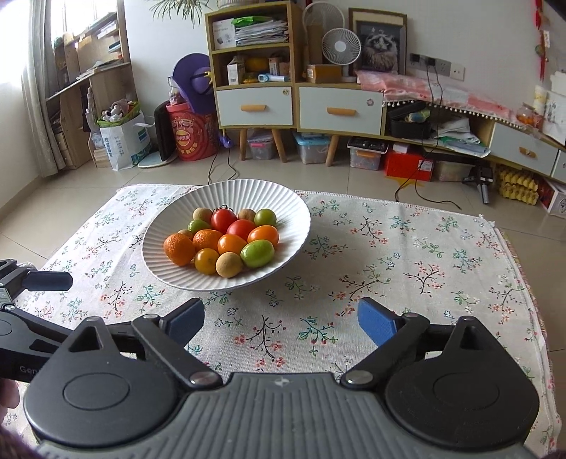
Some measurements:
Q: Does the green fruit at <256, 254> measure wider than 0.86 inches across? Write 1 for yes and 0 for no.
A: 1
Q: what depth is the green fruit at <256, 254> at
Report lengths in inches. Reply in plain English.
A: 10.1 inches, roughly.
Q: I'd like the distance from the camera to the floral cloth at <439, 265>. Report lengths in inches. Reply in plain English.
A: I'd estimate 11.5 inches.
